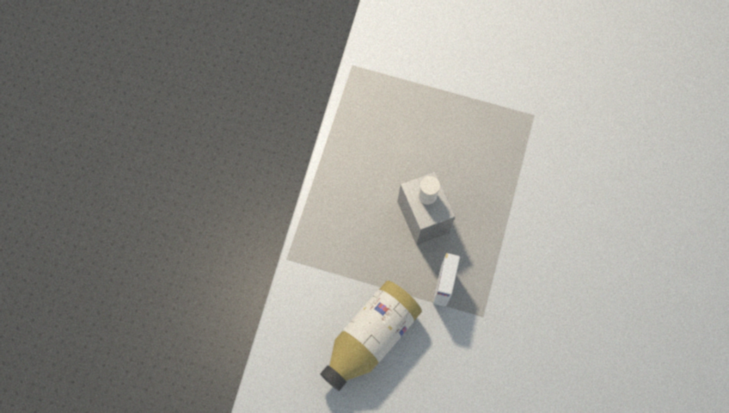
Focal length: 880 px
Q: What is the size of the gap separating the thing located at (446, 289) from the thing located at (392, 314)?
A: 0.9 inches
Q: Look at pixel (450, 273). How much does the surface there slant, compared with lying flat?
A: 0°
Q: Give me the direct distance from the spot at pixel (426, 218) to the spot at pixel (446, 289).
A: 3.5 inches
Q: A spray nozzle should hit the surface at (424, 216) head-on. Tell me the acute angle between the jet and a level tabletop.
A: 90°
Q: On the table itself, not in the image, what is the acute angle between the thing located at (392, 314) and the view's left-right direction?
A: 49°
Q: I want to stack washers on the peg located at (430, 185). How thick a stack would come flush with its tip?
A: 1.3 inches
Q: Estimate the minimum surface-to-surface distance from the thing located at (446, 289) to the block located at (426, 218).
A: 1.5 inches
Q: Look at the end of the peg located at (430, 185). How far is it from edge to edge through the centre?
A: 0.9 inches
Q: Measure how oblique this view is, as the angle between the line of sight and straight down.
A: 20°
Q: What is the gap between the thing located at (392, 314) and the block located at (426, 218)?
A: 2.7 inches
